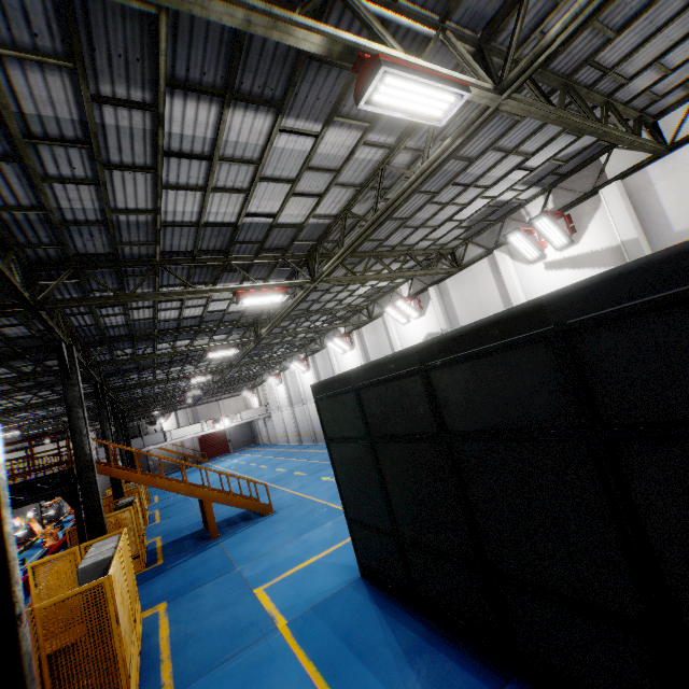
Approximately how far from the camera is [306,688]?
5.25 metres

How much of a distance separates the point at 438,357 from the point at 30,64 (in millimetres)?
6464

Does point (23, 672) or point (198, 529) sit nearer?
point (23, 672)

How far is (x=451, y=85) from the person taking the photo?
4.61 metres

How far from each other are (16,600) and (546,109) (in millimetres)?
10759

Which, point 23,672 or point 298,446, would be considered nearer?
point 23,672

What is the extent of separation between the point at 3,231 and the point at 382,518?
9.41 metres

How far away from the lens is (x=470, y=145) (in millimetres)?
8648

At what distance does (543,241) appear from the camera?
12656 millimetres

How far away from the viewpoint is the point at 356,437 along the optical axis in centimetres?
711

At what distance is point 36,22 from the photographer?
3.97 m

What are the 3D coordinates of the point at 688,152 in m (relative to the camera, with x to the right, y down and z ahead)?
(9.17, -5.12, 9.19)

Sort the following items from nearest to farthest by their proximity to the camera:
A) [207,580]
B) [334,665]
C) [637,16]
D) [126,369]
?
[334,665] < [637,16] < [207,580] < [126,369]

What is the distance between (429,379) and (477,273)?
1176cm

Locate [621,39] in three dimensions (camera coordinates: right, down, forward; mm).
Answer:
(5334, -5873, 6629)

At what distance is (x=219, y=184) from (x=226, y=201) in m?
0.66

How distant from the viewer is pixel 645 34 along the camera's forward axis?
6.69m

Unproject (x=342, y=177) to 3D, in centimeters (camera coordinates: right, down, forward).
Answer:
(-4, -410, 845)

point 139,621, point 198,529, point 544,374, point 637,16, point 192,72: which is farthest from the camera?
point 198,529

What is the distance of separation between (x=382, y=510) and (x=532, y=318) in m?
4.90

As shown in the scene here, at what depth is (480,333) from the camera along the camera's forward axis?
13.5 feet

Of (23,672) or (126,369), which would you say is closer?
(23,672)

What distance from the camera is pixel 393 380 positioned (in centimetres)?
576
